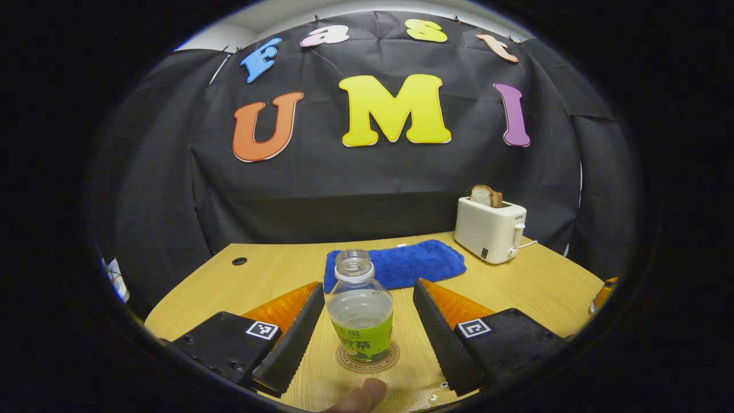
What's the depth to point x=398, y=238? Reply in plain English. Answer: In this image, the depth of point x=398, y=238 is roughly 22.4 inches.
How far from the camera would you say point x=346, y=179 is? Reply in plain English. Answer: The estimated depth of point x=346, y=179 from the camera is 20.2 inches.
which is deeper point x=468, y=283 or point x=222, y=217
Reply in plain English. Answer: Looking at point x=468, y=283 and point x=222, y=217, the one further back is point x=222, y=217.
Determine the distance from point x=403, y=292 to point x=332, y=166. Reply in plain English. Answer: The real-world distance between point x=403, y=292 and point x=332, y=166 is approximately 16.2 inches.
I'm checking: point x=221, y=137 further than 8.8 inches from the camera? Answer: Yep
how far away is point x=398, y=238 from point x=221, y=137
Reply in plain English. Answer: Point x=398, y=238 lies at a distance from point x=221, y=137 of about 31.0 inches.
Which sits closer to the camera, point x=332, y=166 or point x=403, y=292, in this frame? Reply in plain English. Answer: Of point x=332, y=166 and point x=403, y=292, the camera is closer to point x=403, y=292.
